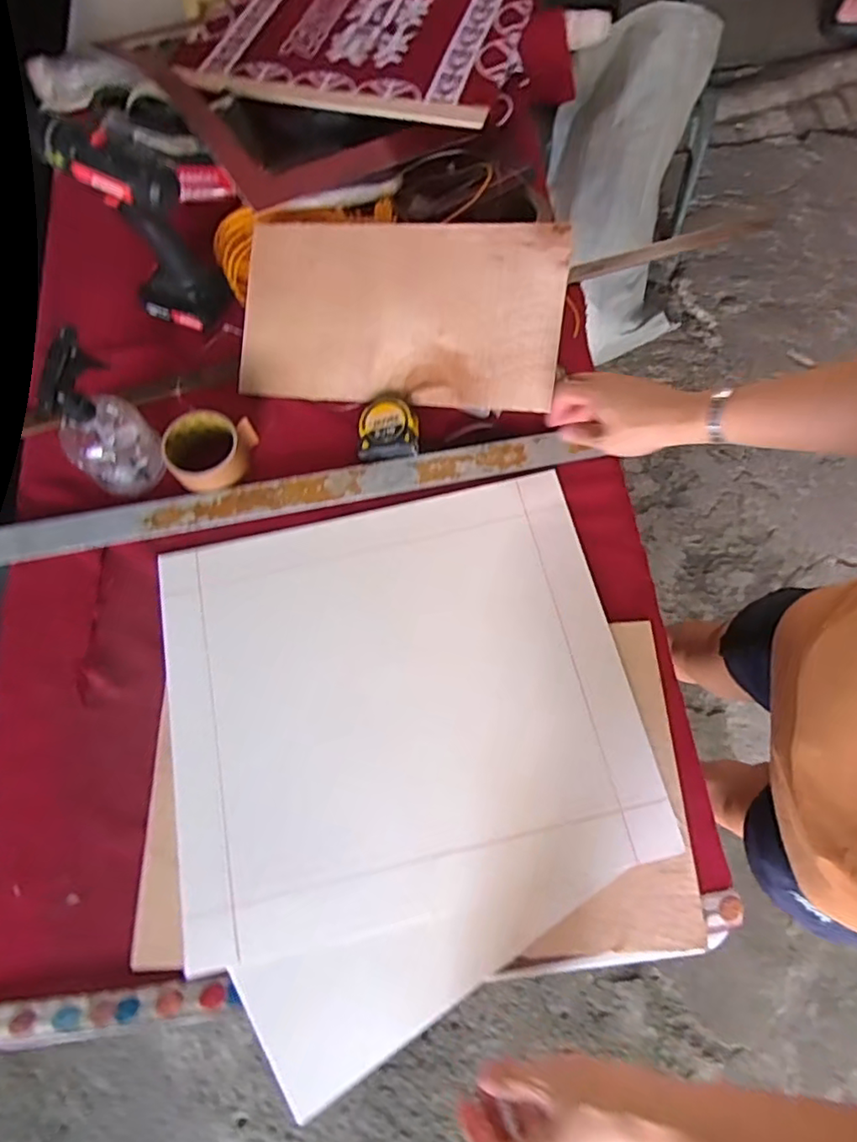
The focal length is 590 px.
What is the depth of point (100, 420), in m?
0.570
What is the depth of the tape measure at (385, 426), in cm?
67.3
